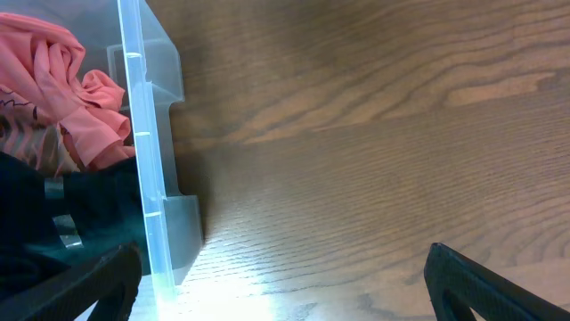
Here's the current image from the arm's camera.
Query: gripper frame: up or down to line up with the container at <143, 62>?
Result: up
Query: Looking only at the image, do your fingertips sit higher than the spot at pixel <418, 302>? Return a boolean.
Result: true
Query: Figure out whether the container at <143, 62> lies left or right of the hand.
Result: left
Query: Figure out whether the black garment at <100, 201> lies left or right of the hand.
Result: left
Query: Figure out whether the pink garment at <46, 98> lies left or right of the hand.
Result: left
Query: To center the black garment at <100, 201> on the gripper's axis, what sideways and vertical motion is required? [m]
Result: left: 0.149 m; down: 0.057 m
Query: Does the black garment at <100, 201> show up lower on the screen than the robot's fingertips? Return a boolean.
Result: false
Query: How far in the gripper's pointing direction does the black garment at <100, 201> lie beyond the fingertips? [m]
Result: 0.125 m
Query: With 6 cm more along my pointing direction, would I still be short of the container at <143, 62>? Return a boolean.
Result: true
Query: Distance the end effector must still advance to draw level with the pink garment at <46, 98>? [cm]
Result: 17.4 cm
